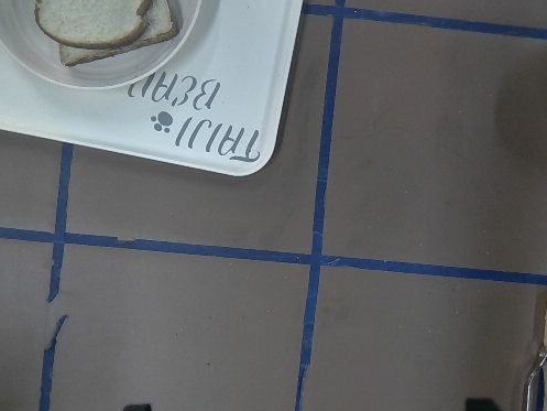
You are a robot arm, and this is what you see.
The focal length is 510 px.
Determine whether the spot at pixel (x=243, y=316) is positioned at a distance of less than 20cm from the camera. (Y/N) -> N
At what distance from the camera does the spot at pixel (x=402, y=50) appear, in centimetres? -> In camera coordinates, the spot at pixel (x=402, y=50) has a depth of 49.9cm.
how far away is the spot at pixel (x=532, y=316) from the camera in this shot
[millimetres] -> The range from the camera to the spot at pixel (x=532, y=316) is 499mm.
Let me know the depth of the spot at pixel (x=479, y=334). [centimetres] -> Along the camera's viewing axis, the spot at pixel (x=479, y=334) is 49.6cm out.
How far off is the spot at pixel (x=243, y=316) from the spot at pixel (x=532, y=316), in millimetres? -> The real-world distance between the spot at pixel (x=532, y=316) and the spot at pixel (x=243, y=316) is approximately 282mm.
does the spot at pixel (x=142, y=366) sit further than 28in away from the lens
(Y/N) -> N
